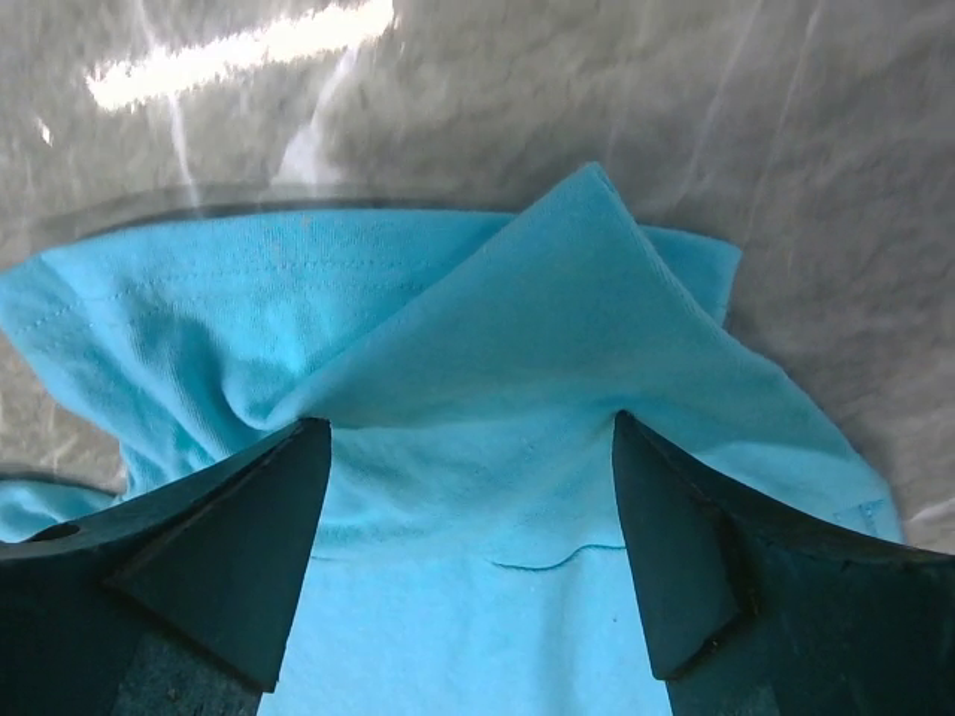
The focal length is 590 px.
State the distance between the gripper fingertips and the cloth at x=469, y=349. Looks like 2.6 cm.
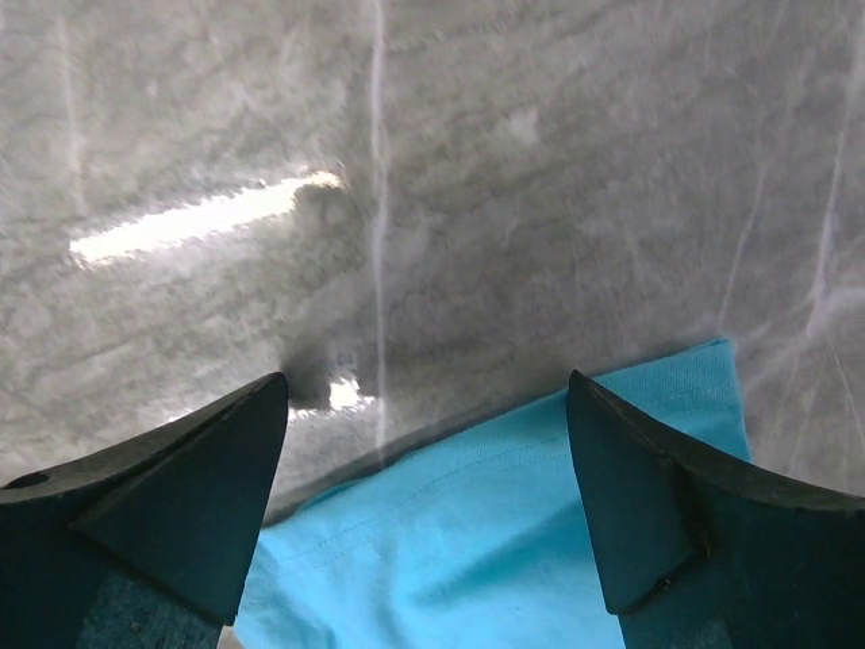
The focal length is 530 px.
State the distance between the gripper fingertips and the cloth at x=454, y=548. Looks like 5.4 cm.
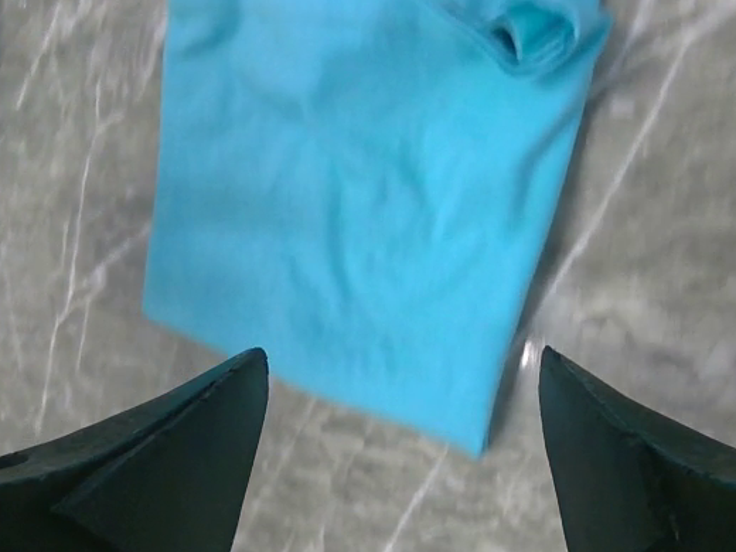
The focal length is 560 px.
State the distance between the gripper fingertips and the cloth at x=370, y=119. Looks like 14.6 cm.
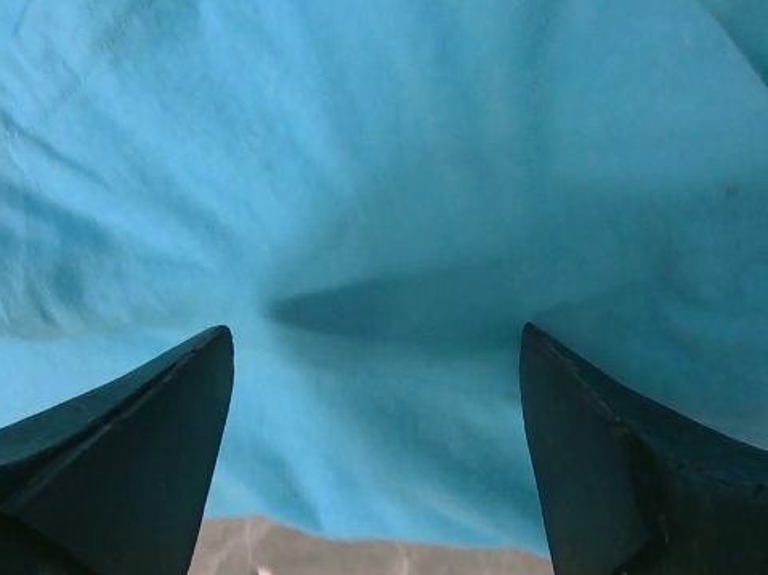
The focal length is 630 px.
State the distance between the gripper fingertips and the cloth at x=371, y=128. Looks like 5.0 cm.
